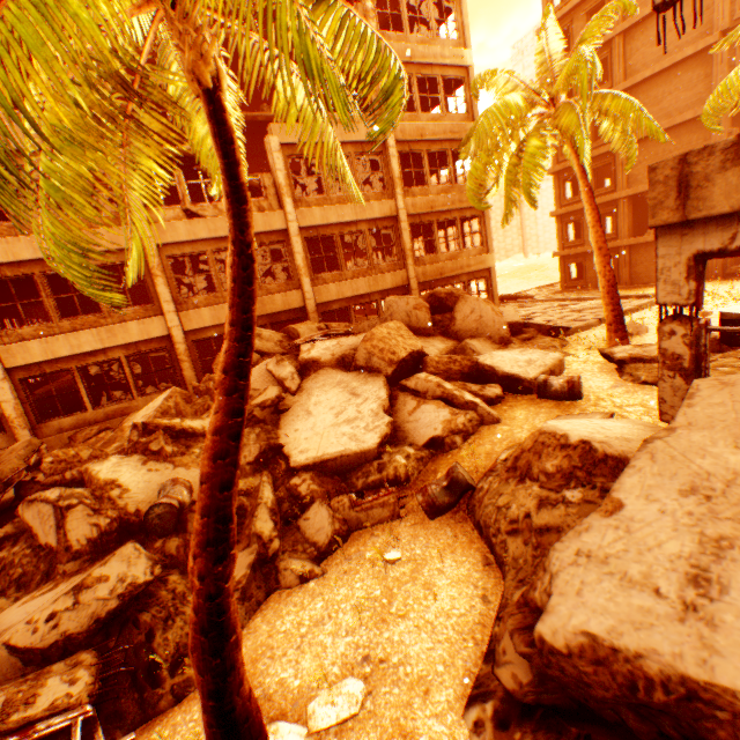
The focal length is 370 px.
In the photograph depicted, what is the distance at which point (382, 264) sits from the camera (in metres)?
16.5

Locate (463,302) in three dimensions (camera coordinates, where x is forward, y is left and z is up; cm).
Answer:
(1227, -309, 224)

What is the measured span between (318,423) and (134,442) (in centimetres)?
367

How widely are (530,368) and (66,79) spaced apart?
29.4 ft

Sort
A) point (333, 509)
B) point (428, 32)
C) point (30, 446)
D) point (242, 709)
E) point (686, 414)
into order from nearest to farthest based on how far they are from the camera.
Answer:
1. point (242, 709)
2. point (686, 414)
3. point (333, 509)
4. point (30, 446)
5. point (428, 32)

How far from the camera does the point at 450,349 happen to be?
1132 centimetres

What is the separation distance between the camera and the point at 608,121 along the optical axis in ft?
42.9

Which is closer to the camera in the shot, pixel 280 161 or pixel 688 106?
pixel 280 161

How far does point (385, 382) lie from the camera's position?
937 centimetres

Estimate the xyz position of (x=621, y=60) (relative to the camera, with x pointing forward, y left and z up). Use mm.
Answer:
(22750, -15463, 19018)

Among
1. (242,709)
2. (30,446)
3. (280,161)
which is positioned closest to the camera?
(242,709)

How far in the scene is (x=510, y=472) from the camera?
543 centimetres

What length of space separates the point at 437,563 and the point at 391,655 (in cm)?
160

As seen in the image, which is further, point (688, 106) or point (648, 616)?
point (688, 106)

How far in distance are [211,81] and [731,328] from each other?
581 cm

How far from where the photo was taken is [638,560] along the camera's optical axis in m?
2.33

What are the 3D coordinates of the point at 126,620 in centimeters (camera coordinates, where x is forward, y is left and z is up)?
(433, 285, -293)

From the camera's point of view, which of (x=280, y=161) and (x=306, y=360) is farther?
(x=280, y=161)

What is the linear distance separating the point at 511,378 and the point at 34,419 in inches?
568

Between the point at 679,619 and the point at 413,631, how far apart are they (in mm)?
2800

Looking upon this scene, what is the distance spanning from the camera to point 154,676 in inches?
162

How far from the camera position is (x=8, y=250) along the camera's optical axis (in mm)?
10891

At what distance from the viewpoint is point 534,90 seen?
14.6 meters
